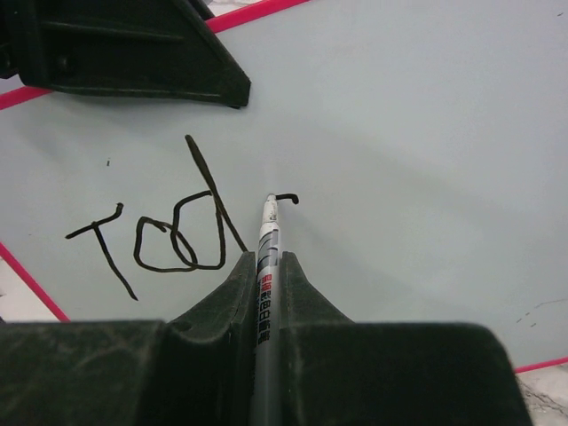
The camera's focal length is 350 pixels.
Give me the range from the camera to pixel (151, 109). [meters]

0.160

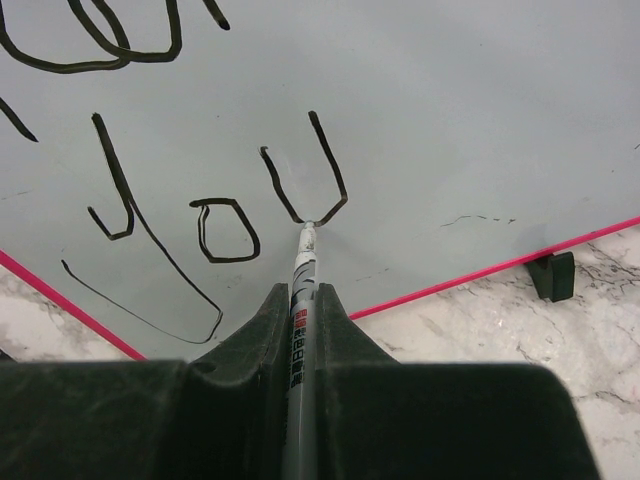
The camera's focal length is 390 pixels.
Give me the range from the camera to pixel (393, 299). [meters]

0.241

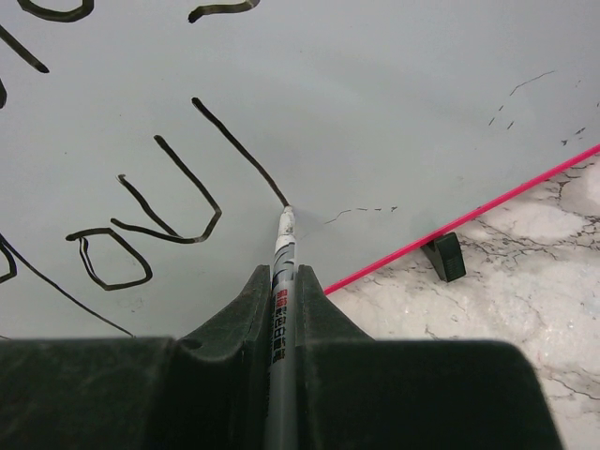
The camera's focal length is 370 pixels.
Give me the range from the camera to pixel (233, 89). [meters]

0.149

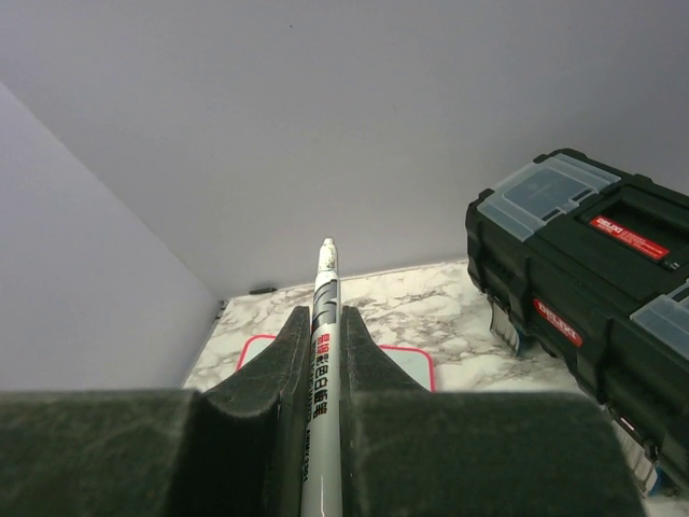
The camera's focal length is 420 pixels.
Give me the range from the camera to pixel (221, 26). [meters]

0.623

